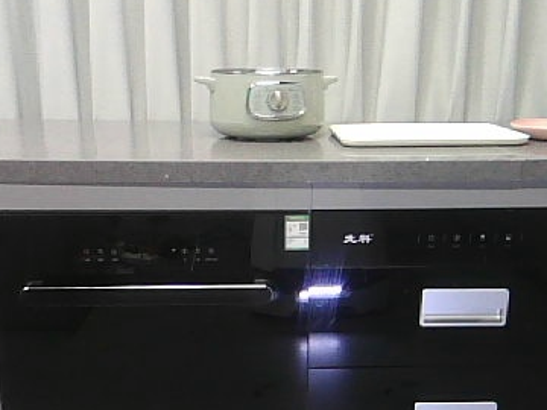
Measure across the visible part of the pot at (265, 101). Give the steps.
Real size: about 13.5 cm
Edges: (265, 69), (265, 138)
Size in the image = 138 - 69 = 69 px
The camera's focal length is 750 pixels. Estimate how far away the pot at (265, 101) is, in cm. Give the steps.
Depth = focal length * real size / size in the image = 750 * 13.5 / 69 = 146.7 cm
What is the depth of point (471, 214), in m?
1.371
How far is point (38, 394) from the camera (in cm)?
144.5
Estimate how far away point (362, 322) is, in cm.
143.2
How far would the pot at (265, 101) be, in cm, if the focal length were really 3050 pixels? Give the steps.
Depth = focal length * real size / size in the image = 3050 * 13.5 / 69 = 596.7 cm
